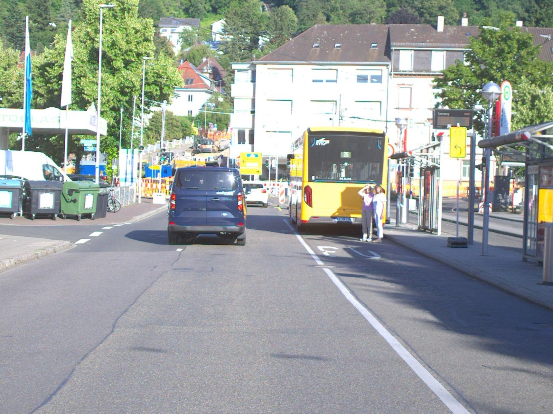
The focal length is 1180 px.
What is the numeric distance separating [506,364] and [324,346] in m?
1.82

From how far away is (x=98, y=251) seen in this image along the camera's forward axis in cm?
2740

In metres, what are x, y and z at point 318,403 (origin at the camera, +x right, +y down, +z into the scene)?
(0.30, 1.43, 8.65)

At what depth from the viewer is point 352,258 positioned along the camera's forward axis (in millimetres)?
26035

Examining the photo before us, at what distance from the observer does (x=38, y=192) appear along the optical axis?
144 feet

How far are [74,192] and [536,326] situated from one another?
3180cm

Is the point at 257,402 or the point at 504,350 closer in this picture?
the point at 257,402

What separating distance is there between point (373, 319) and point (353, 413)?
241 inches

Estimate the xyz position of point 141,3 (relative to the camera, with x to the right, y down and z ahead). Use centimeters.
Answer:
(-889, -1335, 7810)

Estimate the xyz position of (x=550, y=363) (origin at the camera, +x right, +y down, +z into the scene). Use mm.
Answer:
(2549, 1450, 11068)

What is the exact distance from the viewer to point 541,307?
55.1ft

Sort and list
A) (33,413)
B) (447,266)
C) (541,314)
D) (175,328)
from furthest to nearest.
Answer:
(447,266), (541,314), (175,328), (33,413)

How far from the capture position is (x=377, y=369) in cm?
1037

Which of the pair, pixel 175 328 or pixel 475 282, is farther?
pixel 475 282

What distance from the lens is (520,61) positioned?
72.1 metres

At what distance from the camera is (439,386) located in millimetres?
9419

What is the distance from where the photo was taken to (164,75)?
77.6m

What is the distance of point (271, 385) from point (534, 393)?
2071mm

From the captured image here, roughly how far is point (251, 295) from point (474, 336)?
4.74m

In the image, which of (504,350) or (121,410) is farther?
(504,350)

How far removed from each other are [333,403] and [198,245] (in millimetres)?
21318

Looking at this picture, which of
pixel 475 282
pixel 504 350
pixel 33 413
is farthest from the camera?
pixel 475 282

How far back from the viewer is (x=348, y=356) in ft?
36.7
